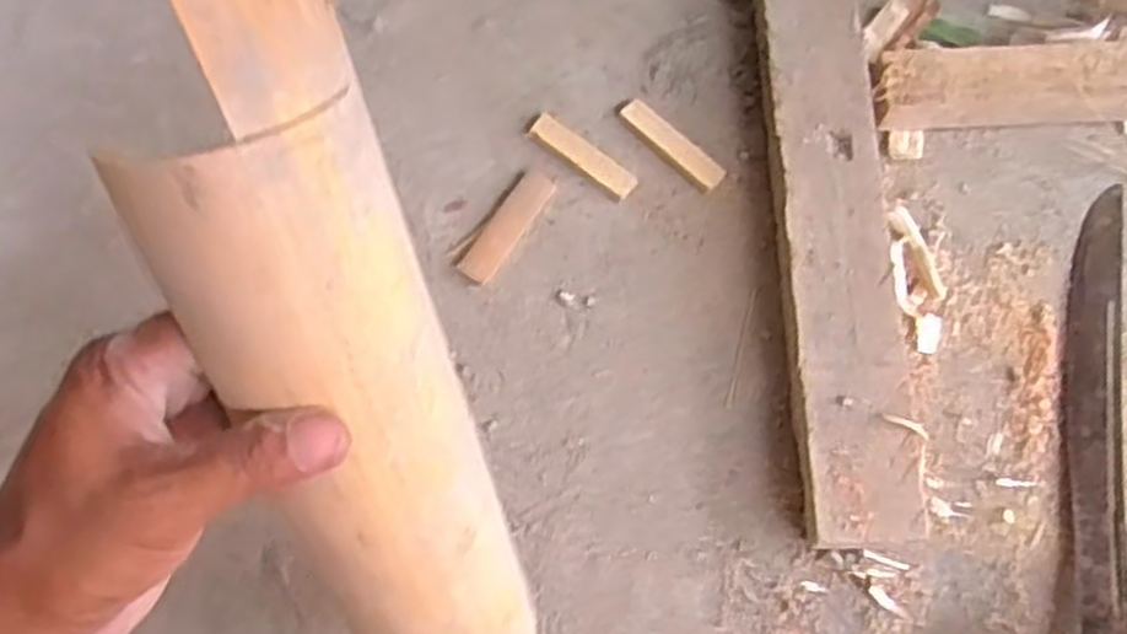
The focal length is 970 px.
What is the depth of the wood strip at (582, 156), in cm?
56.5
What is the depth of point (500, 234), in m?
0.554
